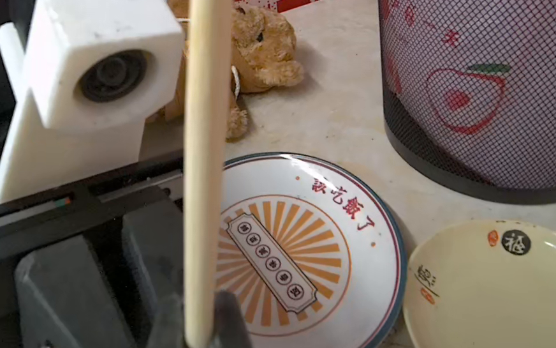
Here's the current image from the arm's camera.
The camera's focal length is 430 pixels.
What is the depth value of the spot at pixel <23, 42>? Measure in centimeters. About 10.3 centimeters
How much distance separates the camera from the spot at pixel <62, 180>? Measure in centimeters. About 14.2 centimeters
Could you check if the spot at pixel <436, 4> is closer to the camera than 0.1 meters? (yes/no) No
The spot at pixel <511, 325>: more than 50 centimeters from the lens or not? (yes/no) No
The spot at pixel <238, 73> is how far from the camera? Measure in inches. About 20.0 inches
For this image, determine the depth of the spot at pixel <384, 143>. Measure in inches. About 18.7 inches
